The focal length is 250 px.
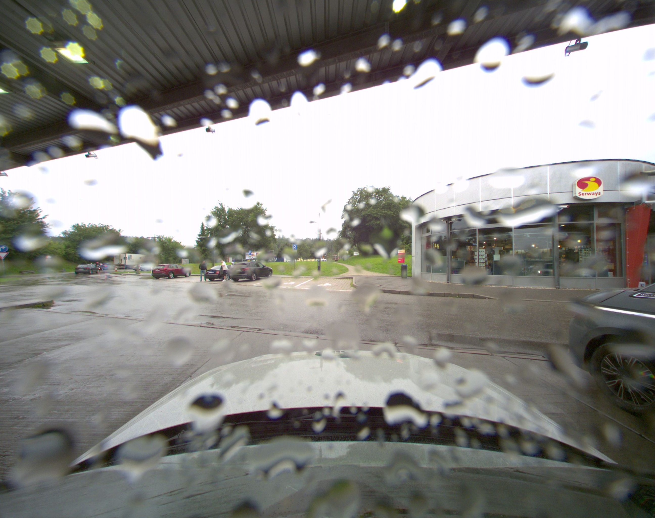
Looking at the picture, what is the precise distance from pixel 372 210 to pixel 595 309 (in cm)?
3886

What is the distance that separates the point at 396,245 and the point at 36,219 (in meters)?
63.9

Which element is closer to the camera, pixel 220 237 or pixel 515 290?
pixel 515 290

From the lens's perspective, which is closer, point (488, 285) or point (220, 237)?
point (488, 285)

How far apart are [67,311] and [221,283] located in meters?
11.1

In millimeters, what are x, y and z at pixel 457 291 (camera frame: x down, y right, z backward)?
(1343, 5068, -9882)

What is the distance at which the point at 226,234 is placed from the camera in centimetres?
5267

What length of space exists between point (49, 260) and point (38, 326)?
54590 mm

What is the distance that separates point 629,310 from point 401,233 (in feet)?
128

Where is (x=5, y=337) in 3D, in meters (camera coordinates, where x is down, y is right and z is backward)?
(1.61, -6.66, -5.00)

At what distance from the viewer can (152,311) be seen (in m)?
7.76

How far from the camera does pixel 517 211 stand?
39.6 feet

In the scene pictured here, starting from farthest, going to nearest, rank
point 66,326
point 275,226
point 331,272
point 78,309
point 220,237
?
point 275,226, point 220,237, point 331,272, point 78,309, point 66,326

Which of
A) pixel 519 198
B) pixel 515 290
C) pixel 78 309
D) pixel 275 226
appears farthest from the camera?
pixel 275 226

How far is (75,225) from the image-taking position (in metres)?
62.2

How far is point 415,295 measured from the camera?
9986 mm

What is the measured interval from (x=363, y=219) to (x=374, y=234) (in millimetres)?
4471

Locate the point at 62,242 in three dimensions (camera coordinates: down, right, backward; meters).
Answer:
(-3.55, -62.82, -57.13)

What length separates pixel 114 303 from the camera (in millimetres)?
9604

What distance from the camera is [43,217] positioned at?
41580 millimetres

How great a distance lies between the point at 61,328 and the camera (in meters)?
5.68

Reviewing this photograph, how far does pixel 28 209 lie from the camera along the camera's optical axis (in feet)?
136
